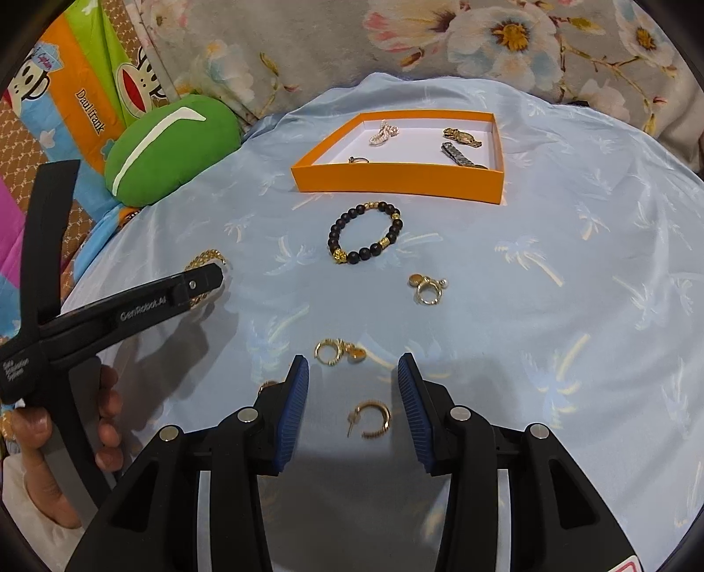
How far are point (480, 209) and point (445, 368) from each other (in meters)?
0.14

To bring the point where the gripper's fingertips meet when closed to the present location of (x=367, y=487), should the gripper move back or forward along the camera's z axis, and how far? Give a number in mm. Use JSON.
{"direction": "back", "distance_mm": 34}

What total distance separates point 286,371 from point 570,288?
0.593ft

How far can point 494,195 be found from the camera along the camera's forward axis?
7.67 inches

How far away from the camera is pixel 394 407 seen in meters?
0.12

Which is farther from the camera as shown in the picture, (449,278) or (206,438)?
(449,278)

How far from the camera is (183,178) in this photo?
1.492 ft

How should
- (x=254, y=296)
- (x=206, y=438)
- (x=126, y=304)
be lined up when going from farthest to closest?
(x=254, y=296) > (x=126, y=304) > (x=206, y=438)

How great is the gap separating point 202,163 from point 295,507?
0.60 meters

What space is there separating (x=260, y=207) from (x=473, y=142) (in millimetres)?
269

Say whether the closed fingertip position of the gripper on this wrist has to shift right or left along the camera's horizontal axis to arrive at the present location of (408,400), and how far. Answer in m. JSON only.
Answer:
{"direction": "right", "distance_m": 0.020}

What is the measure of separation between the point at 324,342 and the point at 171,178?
543 millimetres

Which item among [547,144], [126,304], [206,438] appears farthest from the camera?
[547,144]

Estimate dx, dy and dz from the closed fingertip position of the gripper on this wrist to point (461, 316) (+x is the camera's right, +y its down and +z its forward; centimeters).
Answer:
(5.8, -2.5, 1.2)

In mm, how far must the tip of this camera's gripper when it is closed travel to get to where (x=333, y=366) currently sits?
14

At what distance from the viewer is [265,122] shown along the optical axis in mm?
526

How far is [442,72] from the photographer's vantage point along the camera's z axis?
360 mm

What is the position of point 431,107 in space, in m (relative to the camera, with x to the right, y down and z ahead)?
(0.123, -0.296, 0.342)

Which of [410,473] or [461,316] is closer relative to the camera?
[410,473]

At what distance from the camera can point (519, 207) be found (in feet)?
0.63

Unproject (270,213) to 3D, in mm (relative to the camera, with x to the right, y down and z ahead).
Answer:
(-85, -85, 262)

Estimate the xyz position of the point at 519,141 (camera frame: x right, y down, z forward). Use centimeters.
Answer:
(21.6, -20.1, 26.4)

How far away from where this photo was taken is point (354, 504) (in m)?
0.09

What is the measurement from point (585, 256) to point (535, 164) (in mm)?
145

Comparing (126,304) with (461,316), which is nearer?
(126,304)

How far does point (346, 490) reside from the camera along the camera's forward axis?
96 mm

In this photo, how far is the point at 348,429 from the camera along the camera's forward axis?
0.377 ft
